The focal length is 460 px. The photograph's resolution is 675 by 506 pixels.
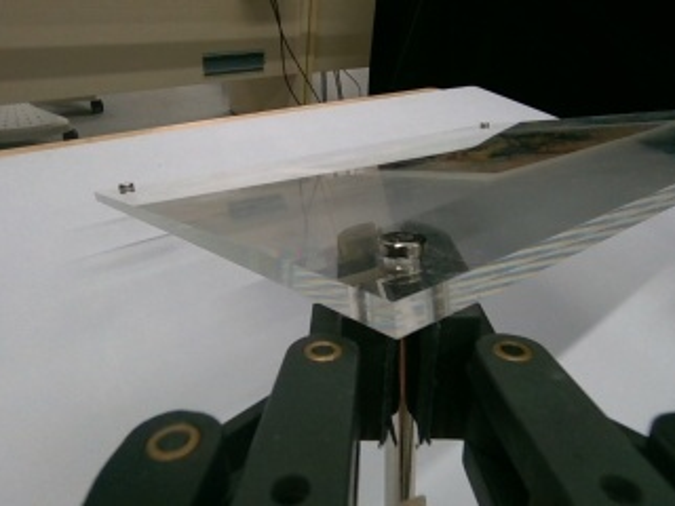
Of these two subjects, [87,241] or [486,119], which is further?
[486,119]

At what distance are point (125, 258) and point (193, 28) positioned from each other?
1305 millimetres

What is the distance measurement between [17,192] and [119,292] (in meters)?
0.137

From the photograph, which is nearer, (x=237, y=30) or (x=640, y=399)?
(x=640, y=399)

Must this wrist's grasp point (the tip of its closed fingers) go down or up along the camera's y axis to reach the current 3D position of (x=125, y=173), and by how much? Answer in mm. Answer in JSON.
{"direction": "up", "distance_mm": 67}

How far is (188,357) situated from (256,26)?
1.481 m

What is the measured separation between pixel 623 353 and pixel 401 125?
0.316m

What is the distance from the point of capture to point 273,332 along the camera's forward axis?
229 millimetres

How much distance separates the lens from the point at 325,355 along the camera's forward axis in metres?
0.073

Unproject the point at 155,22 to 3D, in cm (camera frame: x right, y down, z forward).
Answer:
(-50.7, -64.3, 127.4)

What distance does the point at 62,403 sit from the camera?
0.186 meters

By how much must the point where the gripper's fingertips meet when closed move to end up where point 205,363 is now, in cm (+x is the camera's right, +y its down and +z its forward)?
(-7.1, 4.3, 9.6)

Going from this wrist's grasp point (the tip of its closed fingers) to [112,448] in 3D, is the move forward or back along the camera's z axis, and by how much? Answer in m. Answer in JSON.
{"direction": "forward", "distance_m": 0.060}

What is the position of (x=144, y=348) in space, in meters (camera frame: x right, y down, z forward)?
(-0.089, 0.045, 0.213)

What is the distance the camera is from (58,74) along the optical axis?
47.44 inches

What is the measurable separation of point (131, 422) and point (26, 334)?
7.6cm

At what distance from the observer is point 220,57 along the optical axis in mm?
1447

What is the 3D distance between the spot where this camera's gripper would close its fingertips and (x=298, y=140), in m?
0.334

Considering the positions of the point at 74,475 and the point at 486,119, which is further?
the point at 486,119

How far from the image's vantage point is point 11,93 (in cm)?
116.6

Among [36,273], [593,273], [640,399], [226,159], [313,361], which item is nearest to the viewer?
[313,361]

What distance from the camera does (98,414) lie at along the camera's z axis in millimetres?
184

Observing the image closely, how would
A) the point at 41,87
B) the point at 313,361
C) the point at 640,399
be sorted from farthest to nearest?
the point at 41,87 > the point at 640,399 > the point at 313,361

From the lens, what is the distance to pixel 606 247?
0.322 meters

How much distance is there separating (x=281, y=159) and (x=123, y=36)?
3.720 feet

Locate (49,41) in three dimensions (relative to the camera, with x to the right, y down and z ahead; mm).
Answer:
(-724, -533, 1153)

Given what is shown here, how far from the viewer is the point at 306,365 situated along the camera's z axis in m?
0.070
